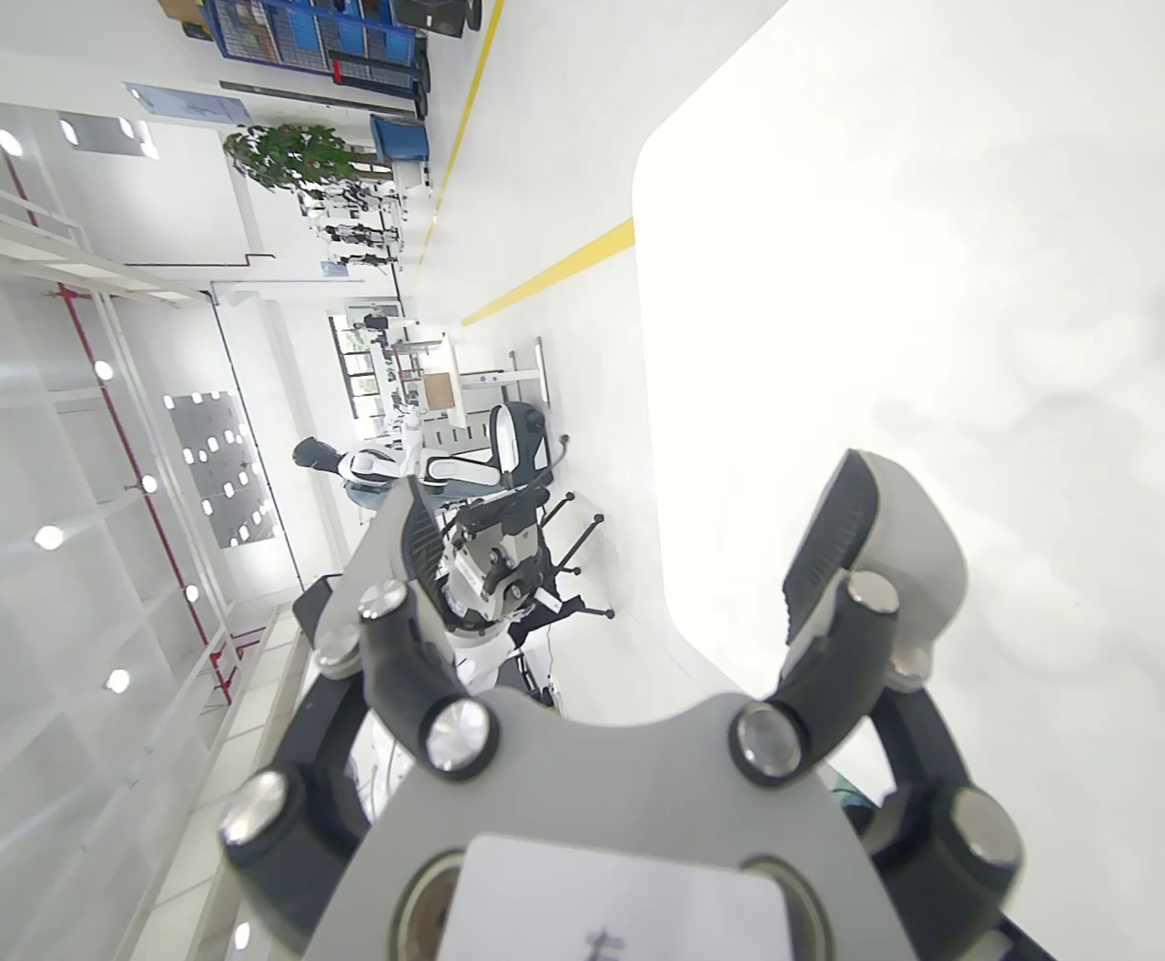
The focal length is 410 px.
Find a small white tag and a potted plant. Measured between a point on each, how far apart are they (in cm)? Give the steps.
Small white tag: at (528, 899), depth: about 4.5 cm
Potted plant: at (288, 155), depth: about 416.0 cm
Offset in the image plane: about 453.9 cm
Depth offset = 416.0 - 4.5 = 411.5 cm
Distance = sqrt(offset in the image plane^2 + depth offset^2) = sqrt(453.9^2 + 411.5^2) = 612.7 cm
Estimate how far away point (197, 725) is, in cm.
452.7
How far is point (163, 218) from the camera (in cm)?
495.9
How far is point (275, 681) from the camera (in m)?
5.22
